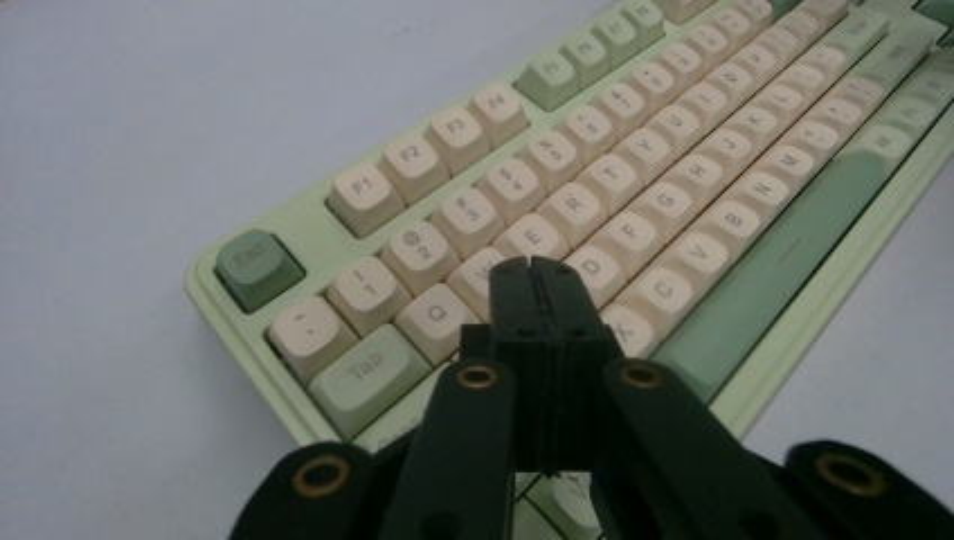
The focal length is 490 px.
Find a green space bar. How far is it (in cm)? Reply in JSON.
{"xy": [703, 349], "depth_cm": 13.0}
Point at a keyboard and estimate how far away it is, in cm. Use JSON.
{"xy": [703, 154], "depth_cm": 17.0}
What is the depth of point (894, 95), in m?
0.195
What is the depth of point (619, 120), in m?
0.172
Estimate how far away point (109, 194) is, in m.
0.195
